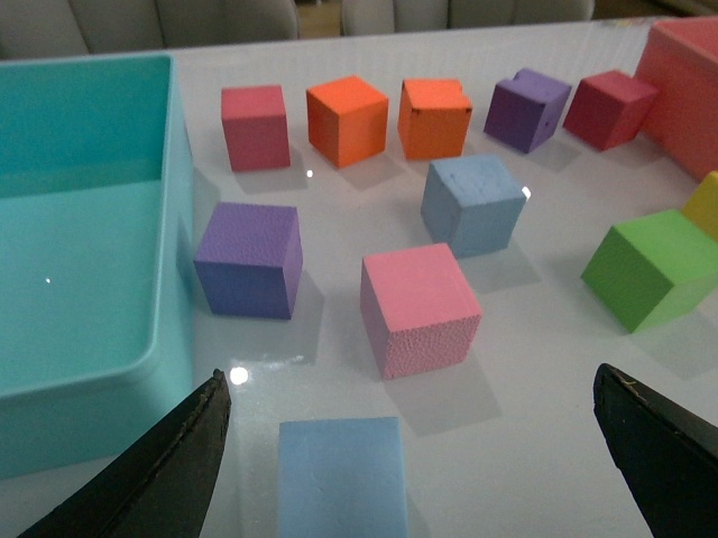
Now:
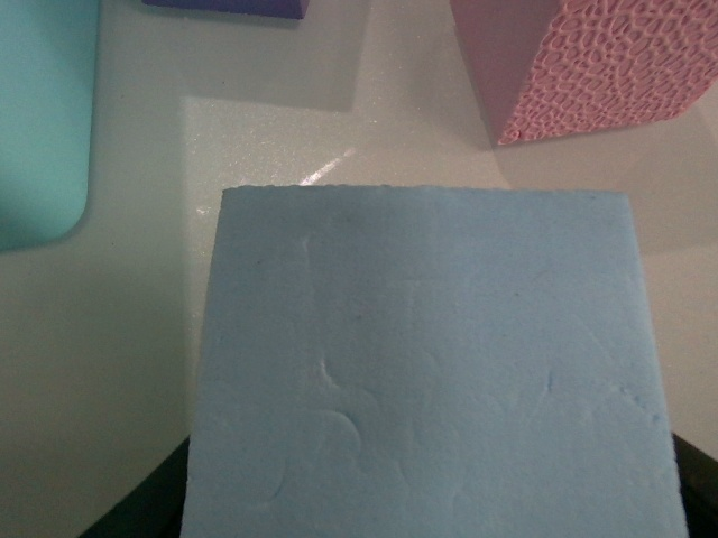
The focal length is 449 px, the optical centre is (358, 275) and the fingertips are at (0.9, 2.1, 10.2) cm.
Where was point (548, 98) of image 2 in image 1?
[398, 363]
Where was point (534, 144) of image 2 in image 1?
[400, 377]
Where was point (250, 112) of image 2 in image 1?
[266, 366]
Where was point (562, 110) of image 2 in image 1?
[406, 366]
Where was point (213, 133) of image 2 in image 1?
[247, 379]
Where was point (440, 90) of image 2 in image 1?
[357, 351]
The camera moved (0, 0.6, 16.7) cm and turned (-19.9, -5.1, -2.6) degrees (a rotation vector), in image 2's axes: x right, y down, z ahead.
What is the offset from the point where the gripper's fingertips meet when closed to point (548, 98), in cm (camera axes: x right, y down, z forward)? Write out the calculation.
Same point in image 1: (398, 363)
Lens distortion: small
Corrected for the turn = (398, 363) rotated by (19.9, 5.1, 2.6) degrees = (438, 208)
Parallax in x = 438 - 548 = -110 px
Pixels from centre = 438 - 358 = 80 px
Depth = (focal length · move right - pixels from centre · move ahead) / parallax = (449 · 0 - 80 · 16.7) / (-110) = (0 - 1336) / (-110) = -1336 / (-110) = 12.1 cm
Right of the camera = (x - centre x) · depth / focal length = (548 - 358) · 12.1 / 449 = 5.1 cm
Down from the camera = (y - centre y) · depth / focal length = (98 - 275) · 12.1 / 449 = -4.8 cm
Offset = (right, down, depth) - fingertips = (5.1, -4.8, 12.1) - (0.9, 2.1, 10.2) = (4.2, -6.9, 1.9) cm
If I closed now, would that point be between the fingertips? no
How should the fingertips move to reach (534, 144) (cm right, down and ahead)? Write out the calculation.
Same point in image 1: (400, 377)
Lens distortion: small
Corrected for the turn = (400, 377) rotated by (19.9, 5.1, 2.6) degrees = (439, 222)
Parallax in x = 439 - 534 = -95 px
Pixels from centre = 439 - 358 = 81 px
Depth = (focal length · move right - pixels from centre · move ahead) / parallax = (449 · 0 - 81 · 16.7) / (-95) = (0 - 1352.7) / (-95) = -1352.7 / (-95) = 14.2 cm
Right of the camera = (x - centre x) · depth / focal length = (534 - 358) · 14.2 / 449 = 5.6 cm
Down from the camera = (y - centre y) · depth / focal length = (144 - 275) · 14.2 / 449 = -4.1 cm
Offset = (right, down, depth) - fingertips = (5.6, -4.1, 14.2) - (0.9, 2.1, 10.2) = (4.7, -6.2, 4.0) cm
If I closed now, would that point be between the fingertips? no
